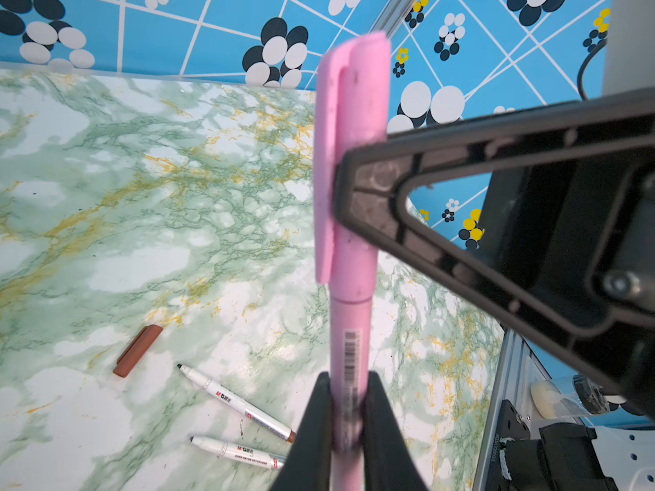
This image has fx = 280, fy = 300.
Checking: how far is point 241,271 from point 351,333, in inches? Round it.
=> Just about 12 inches.
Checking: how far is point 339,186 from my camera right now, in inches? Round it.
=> Maybe 2 inches.
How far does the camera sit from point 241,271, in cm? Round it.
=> Depth: 34 centimeters.
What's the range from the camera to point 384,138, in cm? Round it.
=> It's roughly 6 centimeters from the lens.
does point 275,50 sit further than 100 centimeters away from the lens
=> nope
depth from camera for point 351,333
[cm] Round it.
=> 7 centimeters or so.
